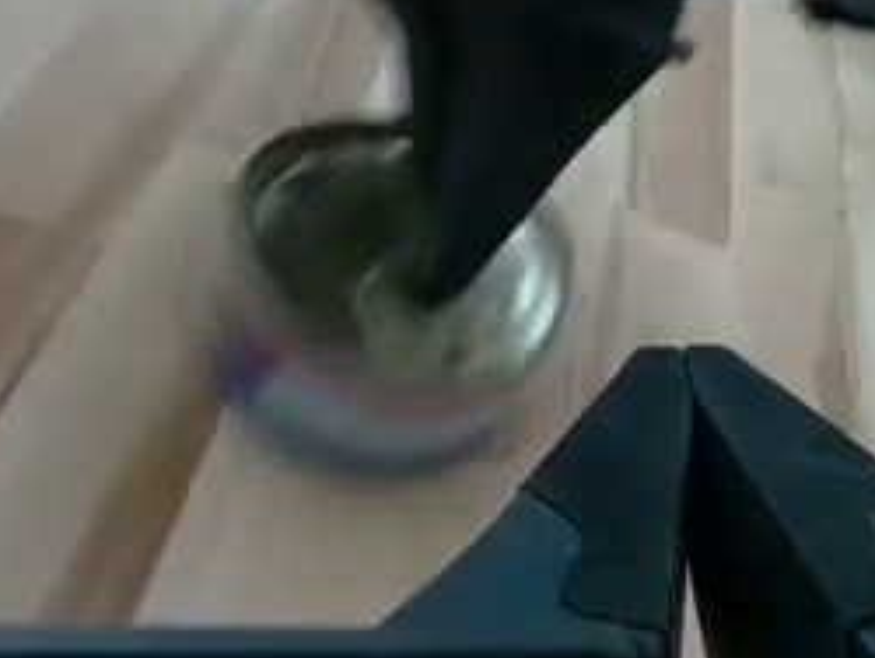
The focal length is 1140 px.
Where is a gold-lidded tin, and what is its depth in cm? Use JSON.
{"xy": [376, 376], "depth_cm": 25.4}
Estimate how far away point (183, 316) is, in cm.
28.7
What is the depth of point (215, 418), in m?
0.270
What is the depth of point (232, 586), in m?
0.243
